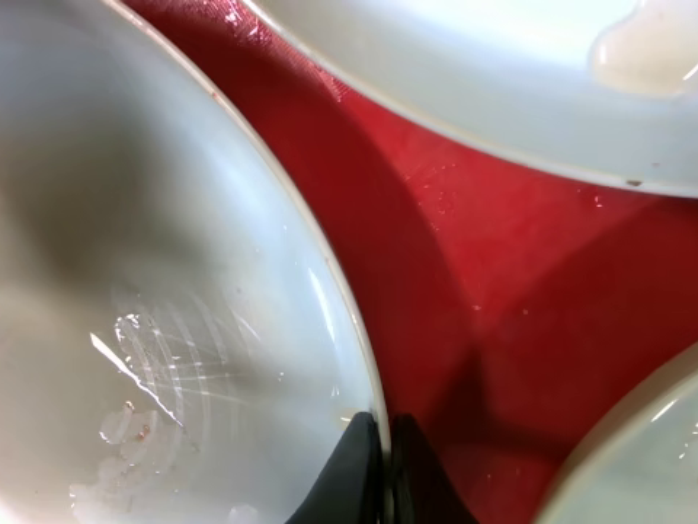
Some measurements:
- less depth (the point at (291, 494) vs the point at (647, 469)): The point at (647, 469)
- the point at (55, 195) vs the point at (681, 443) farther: The point at (55, 195)
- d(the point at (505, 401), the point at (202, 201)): 7.2 centimeters
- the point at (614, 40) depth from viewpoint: 6.8 centimeters
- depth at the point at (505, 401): 9.3 centimeters
